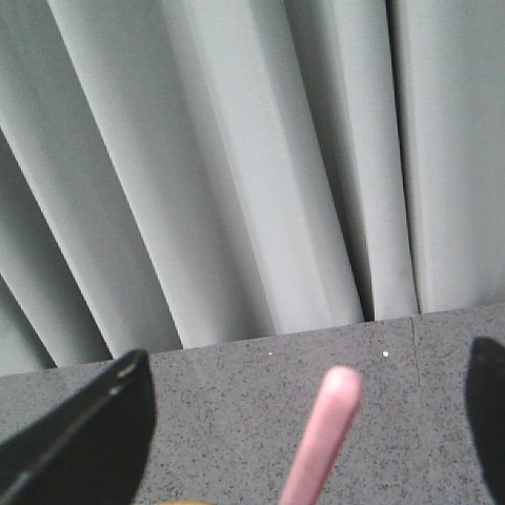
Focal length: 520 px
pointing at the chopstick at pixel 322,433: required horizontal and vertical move right 1 mm, down 4 mm
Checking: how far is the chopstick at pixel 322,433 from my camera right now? 107 mm
